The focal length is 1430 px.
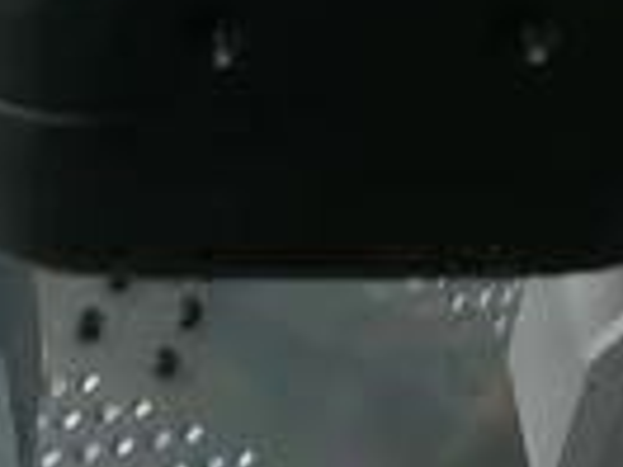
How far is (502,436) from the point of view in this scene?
550 mm

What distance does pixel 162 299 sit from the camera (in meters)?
0.525

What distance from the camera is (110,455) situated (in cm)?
45.9

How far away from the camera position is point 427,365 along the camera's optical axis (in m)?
0.562

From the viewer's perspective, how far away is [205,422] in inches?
19.24

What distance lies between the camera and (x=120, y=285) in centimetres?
52.1

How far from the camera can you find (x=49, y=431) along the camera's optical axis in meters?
0.456

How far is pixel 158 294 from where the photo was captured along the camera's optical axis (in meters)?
0.526

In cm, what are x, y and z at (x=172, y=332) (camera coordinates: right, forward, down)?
(-5.0, 51.5, 3.5)

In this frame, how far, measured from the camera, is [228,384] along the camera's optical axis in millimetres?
508
